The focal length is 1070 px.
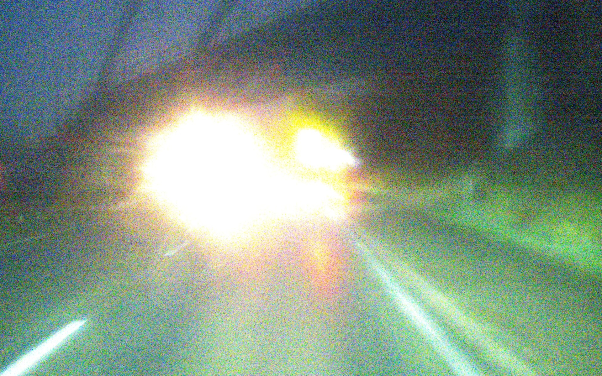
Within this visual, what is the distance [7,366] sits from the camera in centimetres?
829

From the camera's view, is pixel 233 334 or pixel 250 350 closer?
pixel 250 350

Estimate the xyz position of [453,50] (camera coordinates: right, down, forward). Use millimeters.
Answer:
(6291, -5409, 43832)

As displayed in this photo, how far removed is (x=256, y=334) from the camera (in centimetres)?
997

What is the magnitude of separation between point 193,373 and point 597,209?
36.7 feet

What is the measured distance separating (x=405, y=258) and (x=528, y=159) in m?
7.83

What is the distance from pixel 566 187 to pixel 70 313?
11.9m

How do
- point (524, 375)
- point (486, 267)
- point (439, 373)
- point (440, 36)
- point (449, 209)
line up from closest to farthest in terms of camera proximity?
point (524, 375), point (439, 373), point (486, 267), point (449, 209), point (440, 36)

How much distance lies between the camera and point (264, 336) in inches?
394

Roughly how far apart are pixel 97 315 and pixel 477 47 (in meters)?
34.7

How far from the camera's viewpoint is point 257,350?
30.0 feet

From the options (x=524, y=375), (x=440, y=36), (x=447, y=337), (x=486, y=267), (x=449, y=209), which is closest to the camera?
(x=524, y=375)

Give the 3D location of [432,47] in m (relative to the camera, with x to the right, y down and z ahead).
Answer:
(5.43, -5.55, 43.84)

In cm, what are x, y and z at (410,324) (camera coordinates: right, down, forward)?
(114, 142, 1097)

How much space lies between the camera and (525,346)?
874 centimetres

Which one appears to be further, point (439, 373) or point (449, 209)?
point (449, 209)

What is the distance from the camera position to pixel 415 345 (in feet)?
31.0

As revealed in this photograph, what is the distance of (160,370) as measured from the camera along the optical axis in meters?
8.17

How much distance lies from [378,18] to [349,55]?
26.2 feet

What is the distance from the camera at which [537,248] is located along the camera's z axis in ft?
57.7

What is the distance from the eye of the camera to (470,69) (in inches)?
1998

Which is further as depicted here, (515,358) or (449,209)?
(449,209)

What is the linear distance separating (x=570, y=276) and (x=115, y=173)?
199 feet
